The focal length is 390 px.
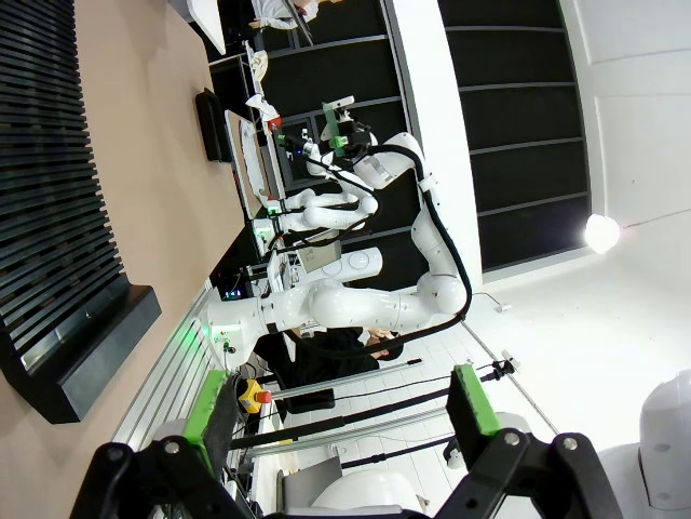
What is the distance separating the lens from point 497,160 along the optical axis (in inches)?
204.63

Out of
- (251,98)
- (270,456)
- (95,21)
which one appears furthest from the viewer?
(251,98)

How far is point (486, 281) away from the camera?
5.683m

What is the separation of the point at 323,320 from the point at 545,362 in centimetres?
350.8

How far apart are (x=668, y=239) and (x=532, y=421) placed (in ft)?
11.117

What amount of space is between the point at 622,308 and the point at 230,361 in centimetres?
481.7

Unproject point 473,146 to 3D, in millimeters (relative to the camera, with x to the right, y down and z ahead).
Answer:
(1789, -1655, 5097)

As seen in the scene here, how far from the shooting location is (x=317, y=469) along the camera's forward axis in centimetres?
112.6

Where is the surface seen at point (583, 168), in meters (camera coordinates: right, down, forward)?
(3.839, -1.564, 5.367)

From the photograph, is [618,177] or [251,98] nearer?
[251,98]

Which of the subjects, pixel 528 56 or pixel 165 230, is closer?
pixel 165 230

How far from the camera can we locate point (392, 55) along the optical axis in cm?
471.6

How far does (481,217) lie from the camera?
17.859 feet

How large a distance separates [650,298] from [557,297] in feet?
4.377

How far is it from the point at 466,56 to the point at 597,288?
12.027ft

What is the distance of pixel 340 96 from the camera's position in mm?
4856

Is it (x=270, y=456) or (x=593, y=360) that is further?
(x=593, y=360)

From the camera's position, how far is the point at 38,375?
0.569 feet

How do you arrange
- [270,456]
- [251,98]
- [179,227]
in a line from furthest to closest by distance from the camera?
[251,98] > [270,456] > [179,227]

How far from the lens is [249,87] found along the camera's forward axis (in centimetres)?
448.7

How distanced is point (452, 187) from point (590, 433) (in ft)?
11.322

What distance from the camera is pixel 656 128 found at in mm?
3666

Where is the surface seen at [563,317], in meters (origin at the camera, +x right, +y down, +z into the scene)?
(2.695, 0.641, 4.306)
